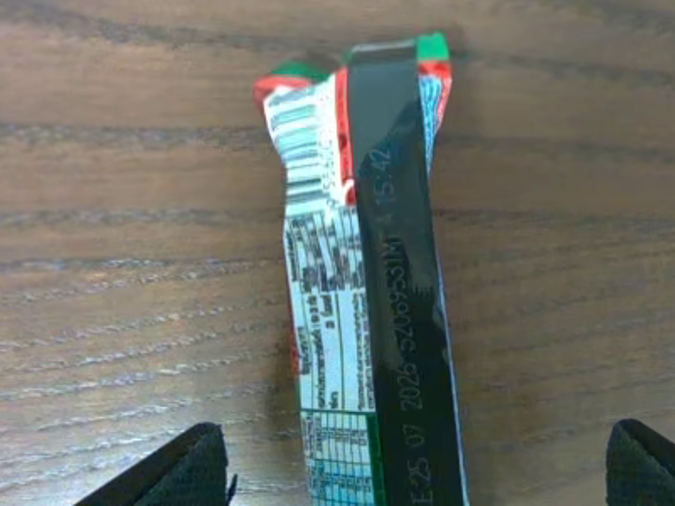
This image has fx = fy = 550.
**How far is the long thin snack packet at (x=364, y=303) from where the picture was taken? No need to be exact.**
About 9cm.

**What's the distance between the long thin snack packet at (x=364, y=303) and the spot at (x=640, y=365)? No need to be exact.**
About 7cm.

**how far away is the spot at (x=374, y=29) from the camera in this shot
No need to be exact.**
About 12cm.

**How far does the spot at (x=47, y=217) sit from the spot at (x=374, y=29)? No need to be exact.**
About 8cm.

**Looking at this photo, what's the depth of the spot at (x=674, y=202)? No need to be exact.**
About 11cm.

**Is the spot at (x=618, y=395) at less than 19cm from the camera? (yes/no)**
Yes.

**How far apart are the spot at (x=4, y=332) and the spot at (x=674, y=202) in real space, point to point? No need to be exact.**
About 14cm.

**From the viewpoint of this shot, is the spot at (x=470, y=0) under 20cm away? (yes/no)**
Yes.

